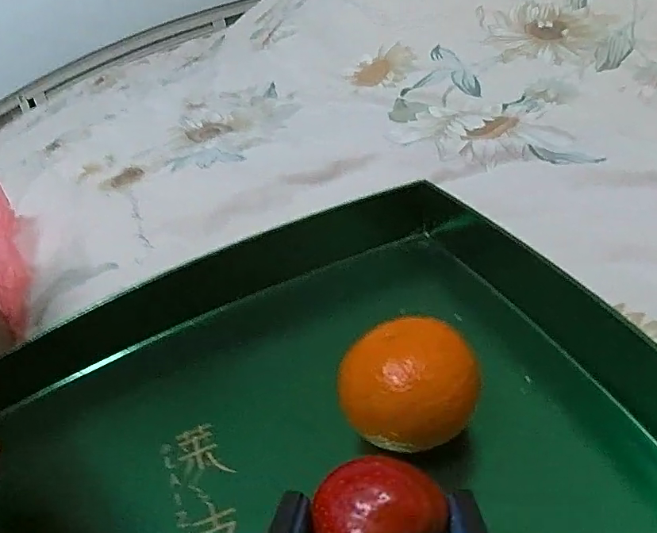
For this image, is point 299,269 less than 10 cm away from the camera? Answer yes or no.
no
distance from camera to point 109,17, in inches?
approximately 61.9 in
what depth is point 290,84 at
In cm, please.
approximately 55.7 cm
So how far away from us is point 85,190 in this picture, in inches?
approximately 17.6 in
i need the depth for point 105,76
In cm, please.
approximately 116.9 cm
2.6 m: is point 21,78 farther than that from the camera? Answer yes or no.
no
